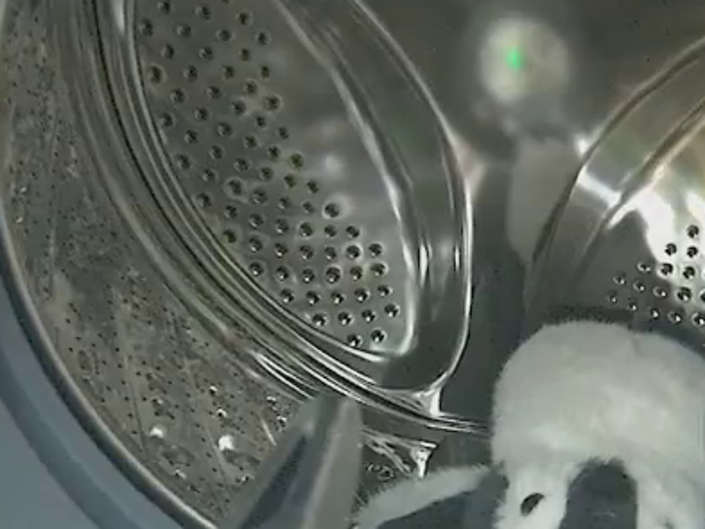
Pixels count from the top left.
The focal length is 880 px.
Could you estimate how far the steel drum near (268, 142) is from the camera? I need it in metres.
0.581 metres

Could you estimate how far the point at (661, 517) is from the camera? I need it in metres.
0.387 metres

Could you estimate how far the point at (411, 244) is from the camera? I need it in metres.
0.586 metres

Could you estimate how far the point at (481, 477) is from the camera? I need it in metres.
0.440 metres

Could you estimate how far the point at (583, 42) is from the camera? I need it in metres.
0.522 metres

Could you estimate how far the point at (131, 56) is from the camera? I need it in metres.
0.580 metres

